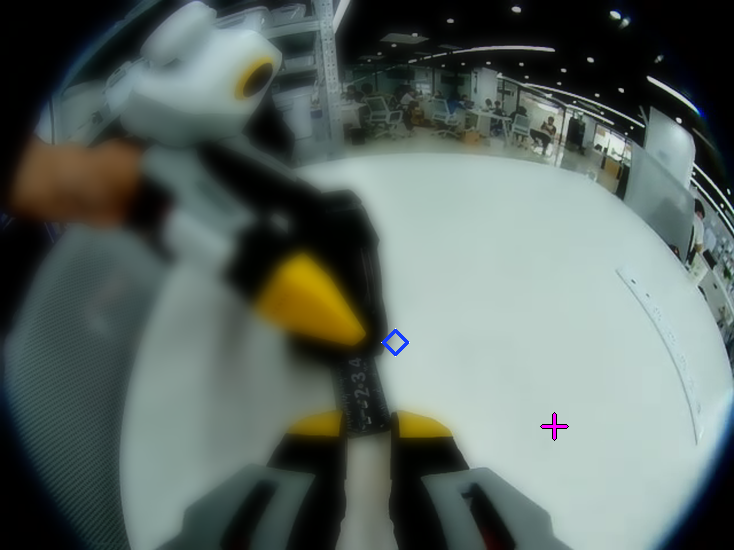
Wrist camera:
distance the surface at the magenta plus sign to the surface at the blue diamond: 0.130 m
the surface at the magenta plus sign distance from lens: 0.106 m
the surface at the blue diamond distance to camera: 0.162 m
